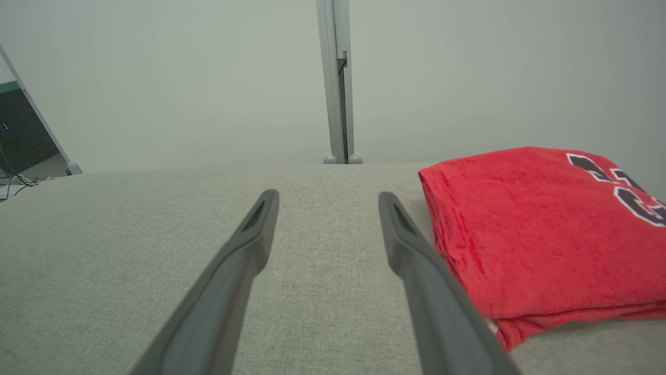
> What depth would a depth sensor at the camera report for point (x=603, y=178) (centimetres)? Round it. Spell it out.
twenty centimetres
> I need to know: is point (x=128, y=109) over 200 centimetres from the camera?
nope
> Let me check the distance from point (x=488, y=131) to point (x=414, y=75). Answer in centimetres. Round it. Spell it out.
twenty-three centimetres
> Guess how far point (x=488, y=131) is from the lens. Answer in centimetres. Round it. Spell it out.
sixty-one centimetres
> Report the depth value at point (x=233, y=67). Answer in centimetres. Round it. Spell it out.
sixty-three centimetres
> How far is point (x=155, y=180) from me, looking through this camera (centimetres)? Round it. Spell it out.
forty-two centimetres
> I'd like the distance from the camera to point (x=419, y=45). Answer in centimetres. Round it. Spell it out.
fifty-five centimetres
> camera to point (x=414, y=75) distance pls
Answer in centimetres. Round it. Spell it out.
fifty-eight centimetres
